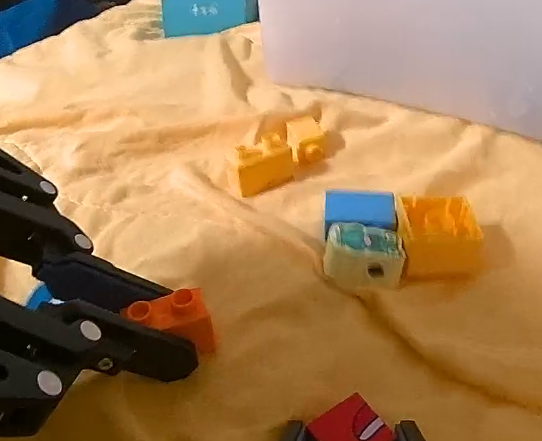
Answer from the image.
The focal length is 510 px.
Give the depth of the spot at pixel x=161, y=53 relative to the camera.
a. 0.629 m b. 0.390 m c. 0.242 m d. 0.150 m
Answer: b
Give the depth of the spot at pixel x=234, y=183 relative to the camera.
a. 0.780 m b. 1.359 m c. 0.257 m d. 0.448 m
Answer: c
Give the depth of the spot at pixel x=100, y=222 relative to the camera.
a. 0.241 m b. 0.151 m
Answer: a
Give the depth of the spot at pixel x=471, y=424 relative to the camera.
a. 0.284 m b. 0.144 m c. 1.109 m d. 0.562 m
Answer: b
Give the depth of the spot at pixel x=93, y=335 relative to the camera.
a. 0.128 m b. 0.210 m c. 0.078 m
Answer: a
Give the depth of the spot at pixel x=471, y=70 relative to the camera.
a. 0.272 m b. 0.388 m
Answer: a
